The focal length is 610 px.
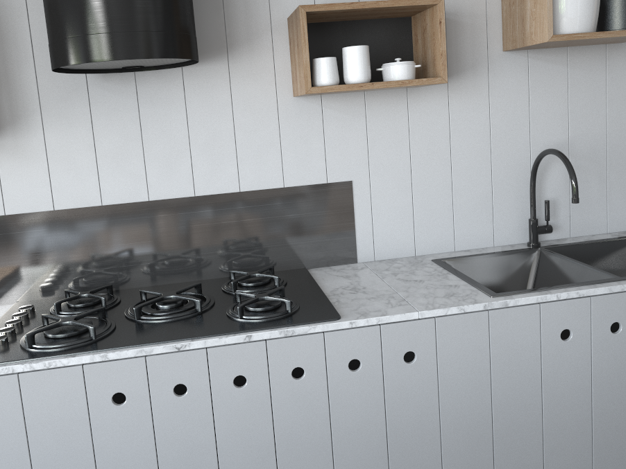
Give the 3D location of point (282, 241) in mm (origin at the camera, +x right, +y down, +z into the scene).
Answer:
(-106, 24, 2143)

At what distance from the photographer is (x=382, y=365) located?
168 cm

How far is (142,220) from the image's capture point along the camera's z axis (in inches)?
80.4

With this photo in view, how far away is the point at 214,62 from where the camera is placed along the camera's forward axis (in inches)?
78.3

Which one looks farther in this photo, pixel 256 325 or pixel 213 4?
pixel 213 4

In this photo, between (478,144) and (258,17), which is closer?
(258,17)

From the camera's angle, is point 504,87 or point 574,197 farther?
point 504,87

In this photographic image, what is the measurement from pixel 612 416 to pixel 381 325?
0.76m

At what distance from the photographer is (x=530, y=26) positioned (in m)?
1.97

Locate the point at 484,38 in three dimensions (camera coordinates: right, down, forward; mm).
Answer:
(603, -692, 2142)

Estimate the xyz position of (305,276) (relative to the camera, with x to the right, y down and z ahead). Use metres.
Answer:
(-0.02, 0.14, 2.07)

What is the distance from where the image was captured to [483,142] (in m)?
2.21

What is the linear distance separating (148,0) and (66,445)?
115 cm

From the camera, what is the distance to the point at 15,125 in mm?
1912

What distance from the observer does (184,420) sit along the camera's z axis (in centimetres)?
160

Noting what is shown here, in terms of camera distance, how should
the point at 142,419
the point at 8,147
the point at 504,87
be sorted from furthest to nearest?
the point at 504,87 > the point at 8,147 > the point at 142,419

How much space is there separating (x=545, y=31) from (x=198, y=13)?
1101 millimetres

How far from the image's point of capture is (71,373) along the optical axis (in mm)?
1525

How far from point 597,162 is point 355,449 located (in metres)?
1.41

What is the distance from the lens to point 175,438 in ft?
5.27

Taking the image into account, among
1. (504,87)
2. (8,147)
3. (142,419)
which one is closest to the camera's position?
(142,419)

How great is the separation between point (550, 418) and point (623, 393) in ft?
0.76

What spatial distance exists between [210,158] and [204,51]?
0.35 meters
